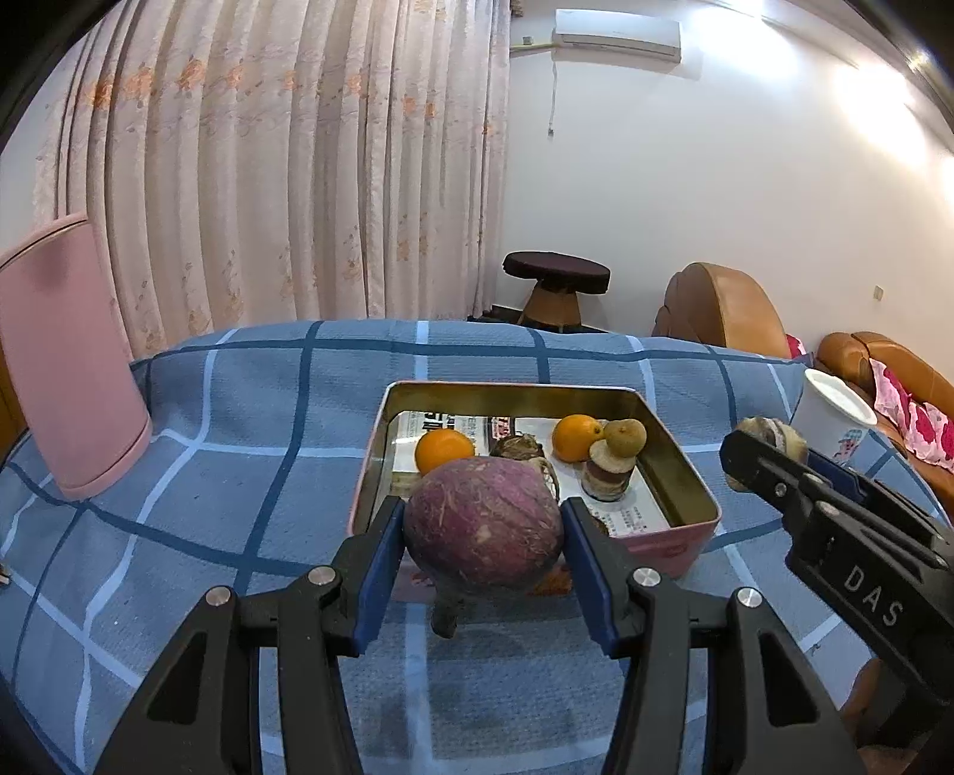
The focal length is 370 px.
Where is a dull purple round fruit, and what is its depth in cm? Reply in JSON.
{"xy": [482, 520], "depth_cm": 9.2}
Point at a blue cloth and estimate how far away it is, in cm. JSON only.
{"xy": [239, 490], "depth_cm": 21.9}
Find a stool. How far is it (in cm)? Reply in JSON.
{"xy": [561, 275], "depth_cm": 183.1}
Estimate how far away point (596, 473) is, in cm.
23.3
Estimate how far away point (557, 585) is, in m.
0.171
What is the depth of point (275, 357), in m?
0.291
